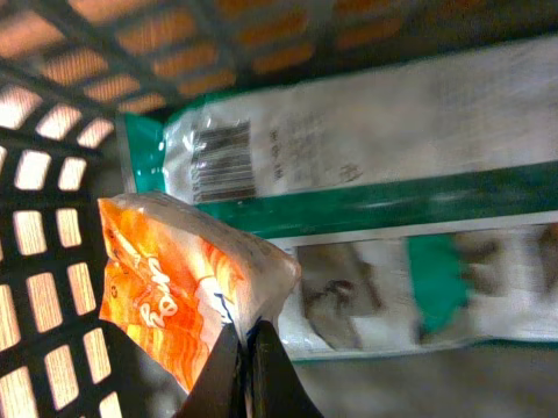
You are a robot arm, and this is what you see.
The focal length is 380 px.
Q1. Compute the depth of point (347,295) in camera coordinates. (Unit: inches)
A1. 6.7 in

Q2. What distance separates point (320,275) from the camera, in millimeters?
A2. 173 mm

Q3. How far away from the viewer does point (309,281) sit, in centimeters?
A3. 17.4 cm

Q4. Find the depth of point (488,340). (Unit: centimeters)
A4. 17.1 cm

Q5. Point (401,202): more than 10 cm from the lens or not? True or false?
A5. true

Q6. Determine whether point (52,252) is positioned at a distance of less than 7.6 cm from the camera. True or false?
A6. false

